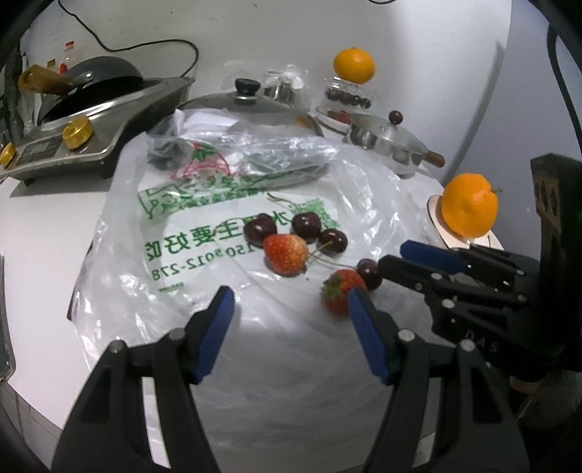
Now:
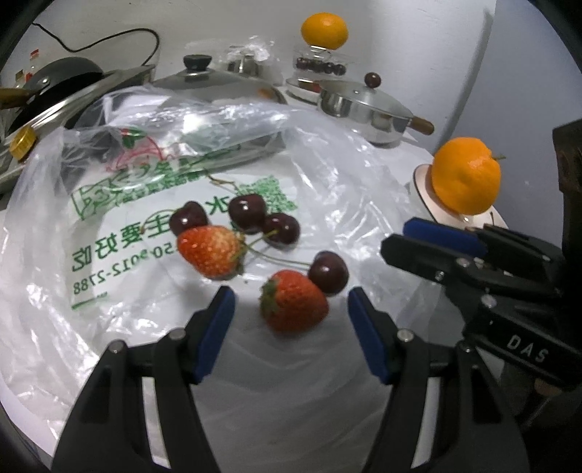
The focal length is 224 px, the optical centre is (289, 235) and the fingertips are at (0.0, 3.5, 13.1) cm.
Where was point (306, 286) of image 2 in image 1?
[359, 280]
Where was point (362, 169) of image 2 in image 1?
[392, 195]
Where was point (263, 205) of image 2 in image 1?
[318, 221]
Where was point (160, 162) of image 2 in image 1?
[225, 177]
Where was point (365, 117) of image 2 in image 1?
[388, 151]
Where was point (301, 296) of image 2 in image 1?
[357, 286]
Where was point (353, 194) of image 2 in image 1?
[384, 216]
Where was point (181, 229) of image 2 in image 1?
[256, 234]
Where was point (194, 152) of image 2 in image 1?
[257, 172]
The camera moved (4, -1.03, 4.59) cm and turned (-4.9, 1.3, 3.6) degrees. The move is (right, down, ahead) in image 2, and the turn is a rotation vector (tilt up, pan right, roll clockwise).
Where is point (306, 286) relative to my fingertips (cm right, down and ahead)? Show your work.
In image 1: (359, 280)
Lens distortion: too large to triangulate
Depth ≈ 11.1 cm
Right of the camera = (x - centre x) · depth / focal length = (306 - 289) · 11.1 / 224 = 0.8 cm
Down from the camera = (y - centre y) · depth / focal length = (286 - 235) · 11.1 / 224 = 2.5 cm
Offset = (right, down, depth) - fingertips = (0.8, 2.5, 11.1) - (0.0, 3.5, 13.1) = (0.8, -1.0, -2.0) cm
Would closing now pinch that exact spot? maybe
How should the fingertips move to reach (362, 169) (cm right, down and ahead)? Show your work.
In image 1: (392, 195)
Lens distortion: too large to triangulate
Depth ≈ 15.5 cm
Right of the camera ≈ 5.4 cm
Down from the camera ≈ -5.0 cm
Offset = (right, down, depth) - fingertips = (5.4, -5.0, 15.5) - (0.0, 3.5, 13.1) = (5.4, -8.5, 2.4) cm
Would closing now pinch that exact spot? no
